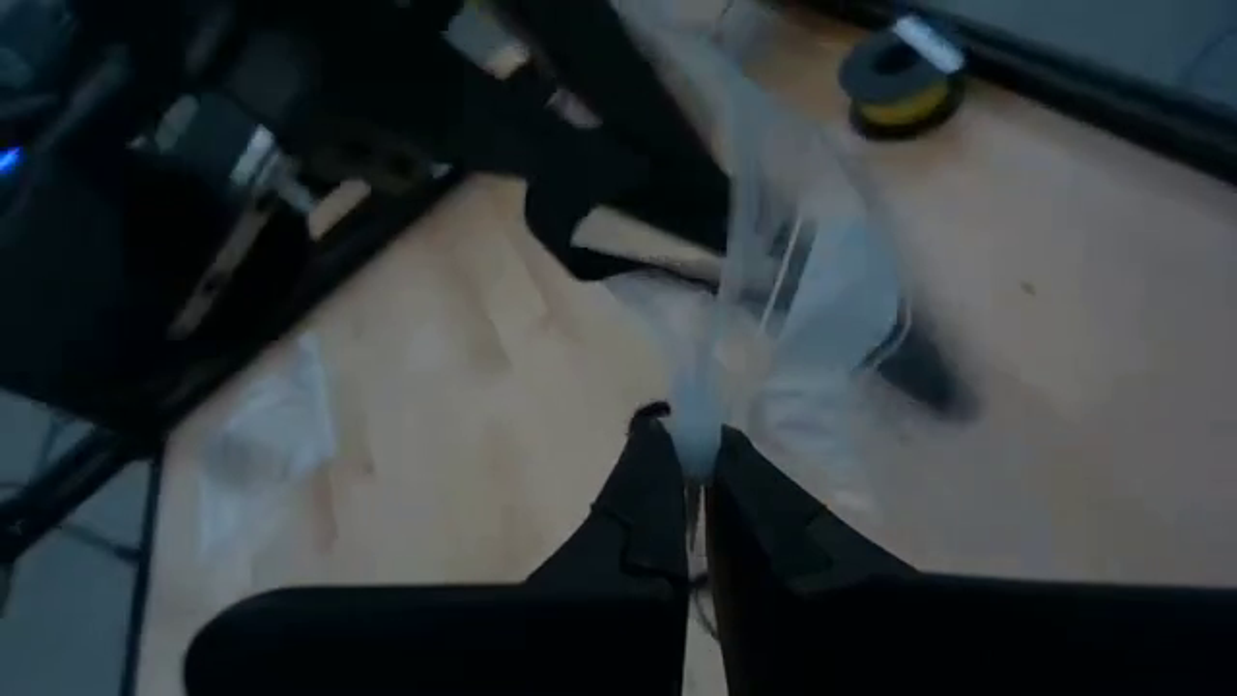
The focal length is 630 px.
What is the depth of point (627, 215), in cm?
11.9
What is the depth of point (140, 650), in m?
0.484
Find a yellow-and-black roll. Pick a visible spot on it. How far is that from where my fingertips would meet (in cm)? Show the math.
Where the fingertips would meet: at (684, 457), depth ≈ 10.9 cm
Yellow-and-black roll: at (903, 93), depth ≈ 35.6 cm
Ahead = object depth - fingertip depth = 35.6 - 10.9 = 24.7 cm
Right of the fingertips ≈ 15.0 cm
Down from the fingertips ≈ -16.5 cm
Distance = √(ahead² + right² + down²) = √(24.7² + 15.0² + (-16.5)²) = 33.3 cm
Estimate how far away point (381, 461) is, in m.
0.458
